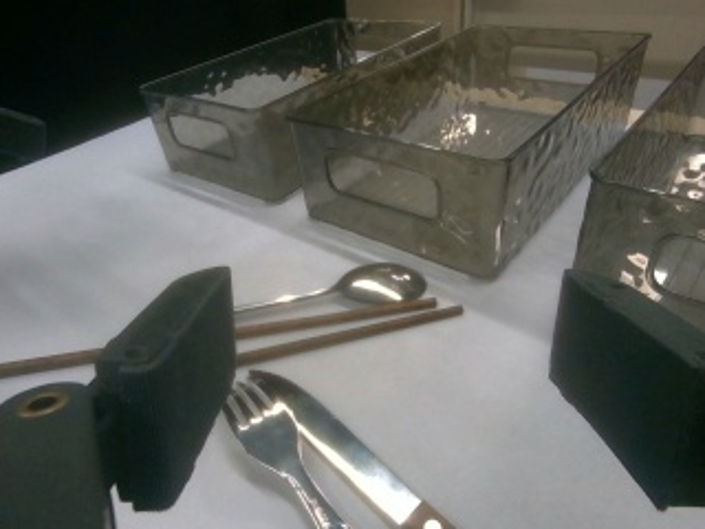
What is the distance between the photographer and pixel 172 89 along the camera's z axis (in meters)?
0.43

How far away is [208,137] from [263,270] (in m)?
0.14

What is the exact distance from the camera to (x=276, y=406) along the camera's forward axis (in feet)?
0.68

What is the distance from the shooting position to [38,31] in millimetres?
558

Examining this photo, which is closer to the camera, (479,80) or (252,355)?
(252,355)

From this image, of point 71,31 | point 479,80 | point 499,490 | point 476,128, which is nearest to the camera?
point 499,490

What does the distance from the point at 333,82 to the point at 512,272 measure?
209 mm

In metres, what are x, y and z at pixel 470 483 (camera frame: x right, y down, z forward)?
(0.046, 0.086, 0.187)

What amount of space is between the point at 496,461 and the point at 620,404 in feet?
0.44

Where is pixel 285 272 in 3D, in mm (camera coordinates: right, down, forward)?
(-43, 5, 308)

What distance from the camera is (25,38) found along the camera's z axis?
0.55 m

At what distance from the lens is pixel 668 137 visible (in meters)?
0.33

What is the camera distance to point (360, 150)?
0.926ft

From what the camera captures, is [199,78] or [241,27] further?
[241,27]

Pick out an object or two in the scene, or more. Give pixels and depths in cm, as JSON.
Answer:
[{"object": "fork", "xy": [269, 433], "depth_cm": 19.6}, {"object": "table knife", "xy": [340, 448], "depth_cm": 20.1}]

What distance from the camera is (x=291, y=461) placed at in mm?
190

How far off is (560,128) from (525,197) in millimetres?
48

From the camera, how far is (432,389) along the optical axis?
22.5 cm
